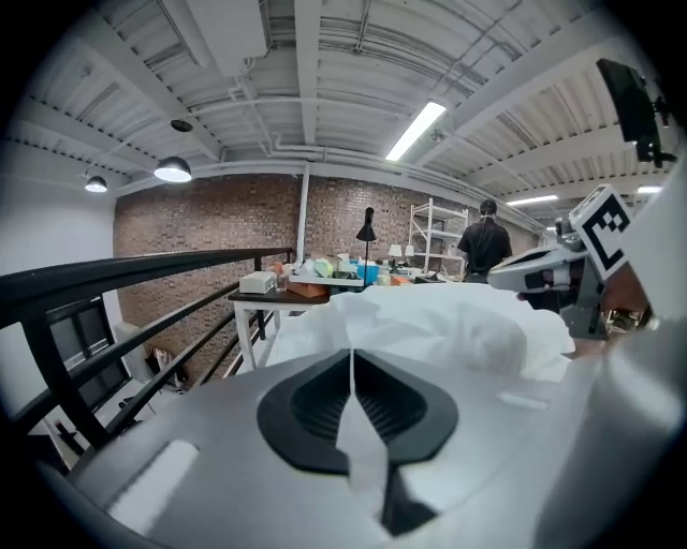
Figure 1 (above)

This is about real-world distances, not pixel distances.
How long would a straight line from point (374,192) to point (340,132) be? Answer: 1.2m
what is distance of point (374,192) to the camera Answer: Somewhere near 3.0m.
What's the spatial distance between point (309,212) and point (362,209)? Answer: Looks like 1.0m.
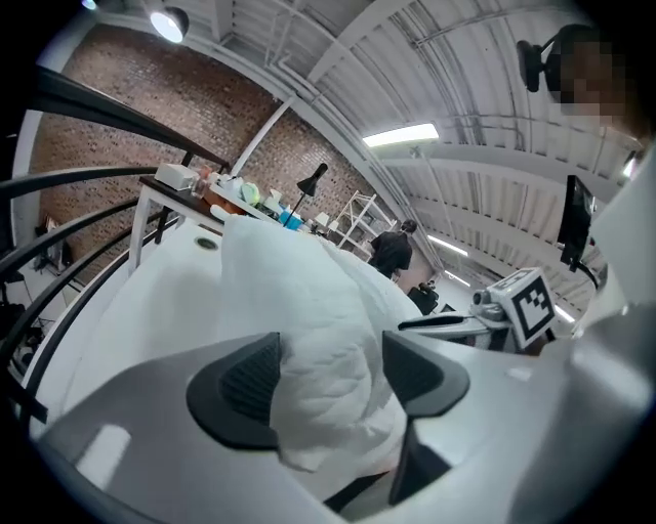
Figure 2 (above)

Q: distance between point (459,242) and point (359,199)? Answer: Around 3.4m, point to point.
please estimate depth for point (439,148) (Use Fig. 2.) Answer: Maybe 1.7m.
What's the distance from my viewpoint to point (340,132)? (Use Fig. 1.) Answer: About 2.2m.
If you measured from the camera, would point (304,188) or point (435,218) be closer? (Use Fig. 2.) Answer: Point (304,188) is in front.
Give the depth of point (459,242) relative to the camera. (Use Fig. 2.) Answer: Somewhere near 3.8m.
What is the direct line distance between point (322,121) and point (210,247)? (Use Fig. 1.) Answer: ~3.0m
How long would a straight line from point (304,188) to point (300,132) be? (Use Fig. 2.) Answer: The distance is about 2.3m.
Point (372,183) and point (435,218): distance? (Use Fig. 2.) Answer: approx 2.1m
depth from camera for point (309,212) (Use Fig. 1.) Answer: About 2.8m from the camera.
